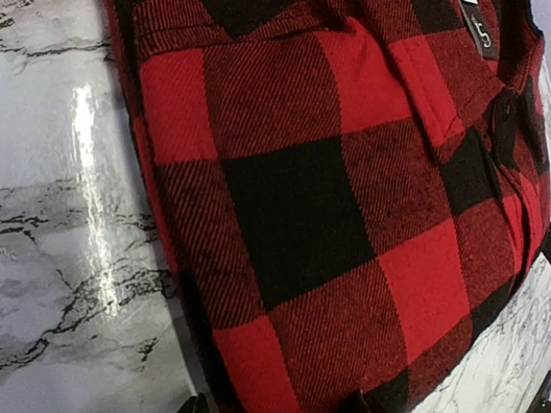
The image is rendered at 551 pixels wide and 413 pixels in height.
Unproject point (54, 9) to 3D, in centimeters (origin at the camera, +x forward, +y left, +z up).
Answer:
(7.8, 6.4, 5.8)

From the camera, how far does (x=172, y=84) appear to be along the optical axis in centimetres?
7.6

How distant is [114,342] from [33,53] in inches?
3.30

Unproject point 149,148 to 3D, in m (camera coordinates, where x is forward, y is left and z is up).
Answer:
(0.082, 0.031, 0.014)

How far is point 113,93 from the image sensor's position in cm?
8.9

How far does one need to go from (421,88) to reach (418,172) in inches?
1.11

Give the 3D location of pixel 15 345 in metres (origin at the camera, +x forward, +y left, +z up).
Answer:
(0.070, 0.069, -0.035)

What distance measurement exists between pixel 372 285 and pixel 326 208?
2.6 centimetres

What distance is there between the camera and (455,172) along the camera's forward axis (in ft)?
0.374

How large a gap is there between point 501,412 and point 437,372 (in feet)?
0.907

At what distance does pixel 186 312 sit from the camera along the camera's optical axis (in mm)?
95

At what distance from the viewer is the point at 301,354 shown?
0.082m

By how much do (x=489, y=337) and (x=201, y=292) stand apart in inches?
9.84

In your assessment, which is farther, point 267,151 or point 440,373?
point 440,373

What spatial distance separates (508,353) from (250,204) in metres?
0.313

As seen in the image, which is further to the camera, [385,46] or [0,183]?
[385,46]

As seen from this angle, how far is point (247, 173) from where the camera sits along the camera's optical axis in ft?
0.267

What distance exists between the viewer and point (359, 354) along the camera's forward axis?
0.089m

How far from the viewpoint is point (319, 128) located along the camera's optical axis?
9.1cm

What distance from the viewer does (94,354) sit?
8.2cm

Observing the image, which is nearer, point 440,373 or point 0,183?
point 0,183
